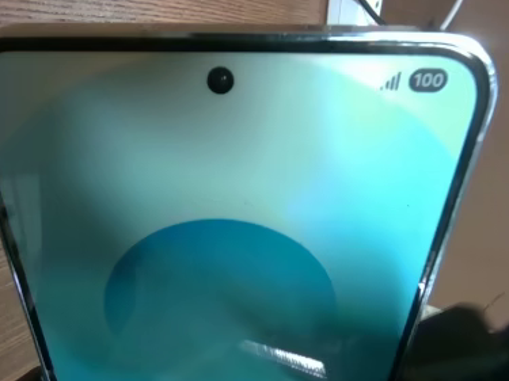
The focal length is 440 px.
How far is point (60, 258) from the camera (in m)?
0.07
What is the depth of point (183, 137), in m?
0.06
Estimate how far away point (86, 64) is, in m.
0.06
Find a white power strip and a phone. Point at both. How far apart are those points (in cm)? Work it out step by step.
White power strip: pixel (348, 14), depth ≈ 30.9 cm
Phone: pixel (227, 168), depth ≈ 6.6 cm
Difference across the image ≈ 17.0 cm
Depth difference = 30.9 − 6.6 = 24.3 cm
Distance = √(difference across the image² + depth difference²) = √(17.0² + 24.3²) = 29.7 cm
